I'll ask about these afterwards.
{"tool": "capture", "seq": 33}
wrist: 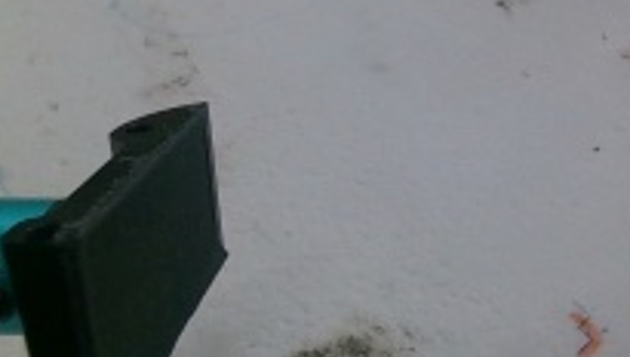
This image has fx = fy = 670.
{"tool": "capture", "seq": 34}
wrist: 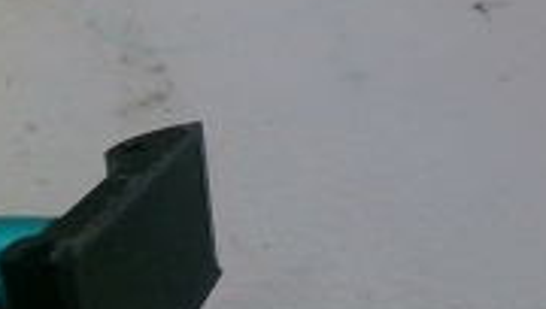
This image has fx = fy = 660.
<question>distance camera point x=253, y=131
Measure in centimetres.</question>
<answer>About 19.3 cm.</answer>
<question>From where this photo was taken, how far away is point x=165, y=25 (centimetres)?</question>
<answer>About 24.5 cm.</answer>
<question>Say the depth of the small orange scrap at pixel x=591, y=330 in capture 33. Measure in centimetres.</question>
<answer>About 13.5 cm.</answer>
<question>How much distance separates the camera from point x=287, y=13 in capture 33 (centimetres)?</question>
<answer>About 23.6 cm.</answer>
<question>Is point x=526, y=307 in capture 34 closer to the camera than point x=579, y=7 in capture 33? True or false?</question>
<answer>True.</answer>
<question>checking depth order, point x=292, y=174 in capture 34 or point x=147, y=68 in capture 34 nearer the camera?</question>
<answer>Point x=292, y=174 in capture 34.</answer>
